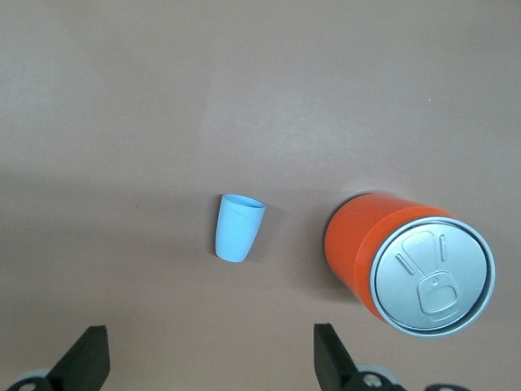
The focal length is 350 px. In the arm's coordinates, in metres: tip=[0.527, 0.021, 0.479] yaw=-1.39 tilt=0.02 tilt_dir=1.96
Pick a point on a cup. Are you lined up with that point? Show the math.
Cup: pixel (242, 213)
Spot straight below the gripper: (231, 208)
Gap right in the image ≈ 0.017 m
Gap up in the image ≈ -0.007 m
Image right, in the arm's axes = (cos(yaw), sin(yaw)) = (cos(-1.39), sin(-1.39)) = (0.180, -0.984)
Image up, in the arm's axes = (-sin(yaw), cos(yaw)) = (0.984, 0.180)
Move = gap right × image right + gap up × image up = 0.017 × (0.180, -0.984) + (-0.007) × (0.984, 0.180) = (-0.004, -0.018) m
Goal = tip + move = (0.527, 0.021) + (-0.004, -0.018) = (0.523, 0.003) m
Distance to move = √((-0.004)² + (-0.018)²) = 0.018 m
Lined up (within 0.02 m)? 0.018 < 0.02, so yes
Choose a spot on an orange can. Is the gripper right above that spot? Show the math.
Orange can: pixel (417, 265)
Spot straight below the gripper: (231, 208)
Gap right in the image ≈ 0.242 m
Gap up in the image ≈ -0.056 m
Image right, in the arm's axes = (cos(yaw), sin(yaw)) = (cos(-1.39), sin(-1.39)) = (0.180, -0.984)
Image up, in the arm's axes = (-sin(yaw), cos(yaw)) = (0.984, 0.180)
Move = gap right × image right + gap up × image up = 0.242 × (0.180, -0.984) + (-0.056) × (0.984, 0.180) = (-0.012, -0.248) m
Goal = tip + move = (0.527, 0.021) + (-0.012, -0.248) = (0.515, -0.227) m
Distance to move = √((-0.012)² + (-0.248)²) = 0.248 m
Lined up (within 0.02 m)? 0.248 ≥ 0.02, so no
